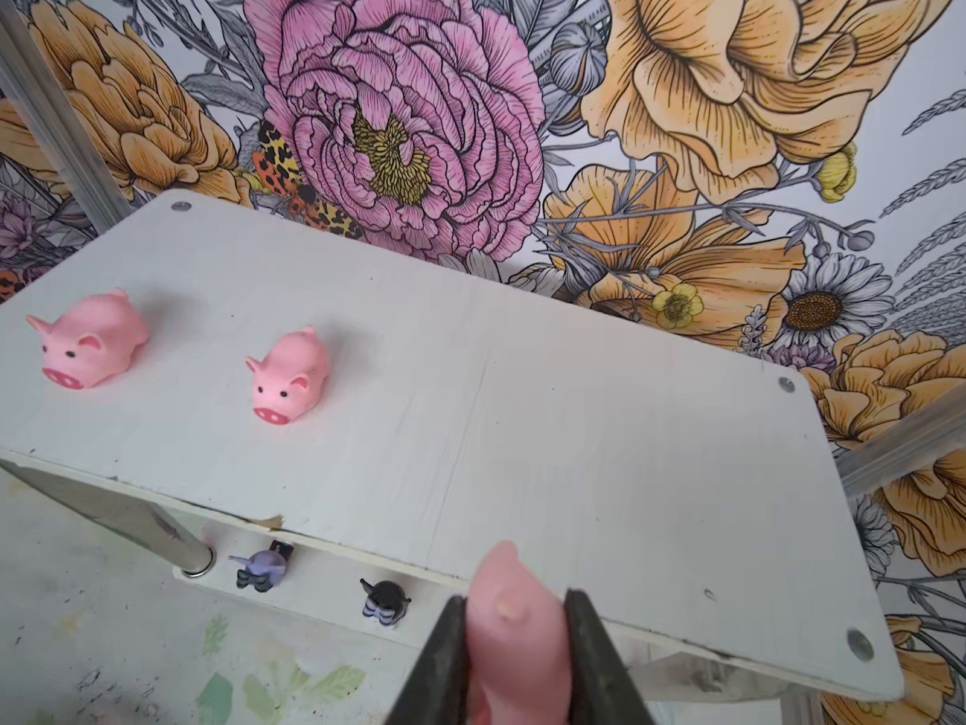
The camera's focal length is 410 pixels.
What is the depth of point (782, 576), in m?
0.22
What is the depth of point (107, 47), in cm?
47.7
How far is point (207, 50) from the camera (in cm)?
44.7
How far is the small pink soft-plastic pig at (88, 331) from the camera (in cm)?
19.5
